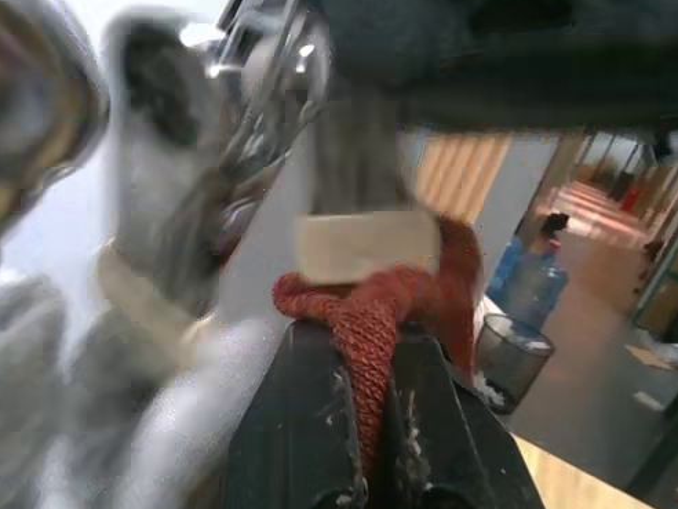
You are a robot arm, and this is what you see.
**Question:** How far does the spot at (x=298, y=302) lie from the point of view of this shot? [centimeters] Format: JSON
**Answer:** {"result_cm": 8.2}

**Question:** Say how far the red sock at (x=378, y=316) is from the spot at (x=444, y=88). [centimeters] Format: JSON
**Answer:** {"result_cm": 3.1}

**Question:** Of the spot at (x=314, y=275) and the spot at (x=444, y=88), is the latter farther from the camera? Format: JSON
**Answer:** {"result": false}

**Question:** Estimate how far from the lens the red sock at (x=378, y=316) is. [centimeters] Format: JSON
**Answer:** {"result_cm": 7.5}

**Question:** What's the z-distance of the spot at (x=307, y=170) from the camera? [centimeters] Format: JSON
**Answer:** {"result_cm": 8.5}

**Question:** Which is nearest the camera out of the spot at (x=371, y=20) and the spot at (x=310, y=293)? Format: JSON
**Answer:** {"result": "spot at (x=371, y=20)"}

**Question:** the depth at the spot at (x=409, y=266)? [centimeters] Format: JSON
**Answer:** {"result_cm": 8.6}

